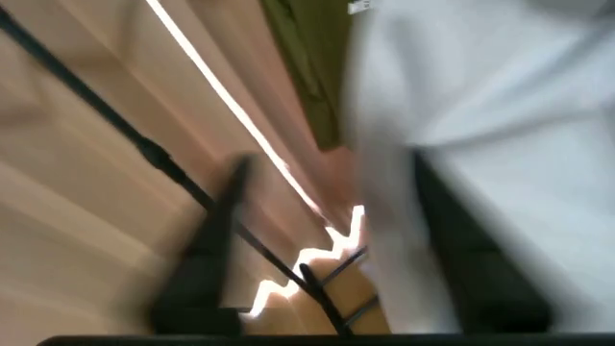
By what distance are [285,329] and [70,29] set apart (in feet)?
3.369

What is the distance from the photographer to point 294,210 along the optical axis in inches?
39.69

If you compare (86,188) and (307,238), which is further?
(307,238)

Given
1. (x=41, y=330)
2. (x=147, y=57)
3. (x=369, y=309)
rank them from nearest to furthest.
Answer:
1. (x=147, y=57)
2. (x=41, y=330)
3. (x=369, y=309)

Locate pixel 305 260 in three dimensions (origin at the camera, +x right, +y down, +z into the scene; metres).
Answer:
(0.000, 0.337, 1.216)

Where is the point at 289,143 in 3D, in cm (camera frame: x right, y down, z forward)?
(-4.2, -8.1, 85.4)

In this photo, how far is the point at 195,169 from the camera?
78.9 cm

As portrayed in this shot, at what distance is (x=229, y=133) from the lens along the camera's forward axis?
2.474 ft

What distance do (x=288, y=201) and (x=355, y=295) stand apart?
1.328 feet

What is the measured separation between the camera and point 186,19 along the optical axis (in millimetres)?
559

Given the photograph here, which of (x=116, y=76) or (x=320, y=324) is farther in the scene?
(x=320, y=324)

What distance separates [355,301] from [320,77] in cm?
74.2

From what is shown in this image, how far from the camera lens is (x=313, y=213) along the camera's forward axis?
3.374 ft

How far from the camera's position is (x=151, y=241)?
80.3 centimetres

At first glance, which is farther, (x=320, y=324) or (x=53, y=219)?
(x=320, y=324)

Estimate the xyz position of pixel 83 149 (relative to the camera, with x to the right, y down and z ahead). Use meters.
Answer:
(-0.459, -0.050, 0.647)

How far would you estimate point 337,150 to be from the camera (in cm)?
93.7

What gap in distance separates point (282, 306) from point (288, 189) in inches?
19.29

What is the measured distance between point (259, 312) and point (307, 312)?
19.9 cm

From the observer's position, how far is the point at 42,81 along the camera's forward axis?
53.6 centimetres

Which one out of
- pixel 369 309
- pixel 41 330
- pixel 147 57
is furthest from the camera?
pixel 369 309

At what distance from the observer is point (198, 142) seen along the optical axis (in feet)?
2.562

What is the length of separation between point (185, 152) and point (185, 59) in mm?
234
